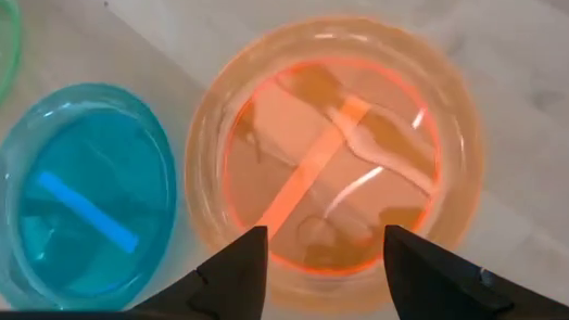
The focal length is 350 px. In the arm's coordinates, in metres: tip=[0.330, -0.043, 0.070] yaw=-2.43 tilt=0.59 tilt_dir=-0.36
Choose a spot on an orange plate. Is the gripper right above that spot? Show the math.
Orange plate: at (332, 156)
Going straight down, the gripper lands at: (356, 238)
Offset right in the picture ≈ -0.011 m
Offset up in the picture ≈ 0.044 m
Picture right, in the arm's axes = (cos(yaw), sin(yaw)) = (cos(-2.43), sin(-2.43)) = (-0.757, -0.653)
Picture up, in the arm's axes = (-sin(yaw), cos(yaw)) = (0.653, -0.757)
Move = offset right * picture right + offset up * picture up = -0.011 * (-0.757, -0.653) + 0.044 * (0.653, -0.757) = (0.037, -0.026) m
Target = tip + move = (0.330, -0.043) + (0.037, -0.026) = (0.367, -0.069) m
Distance to move = sqrt(0.037^2 + (-0.026)^2) = 0.045 m
Lined up (within 0.02 m)? 0.045 >= 0.02, so no
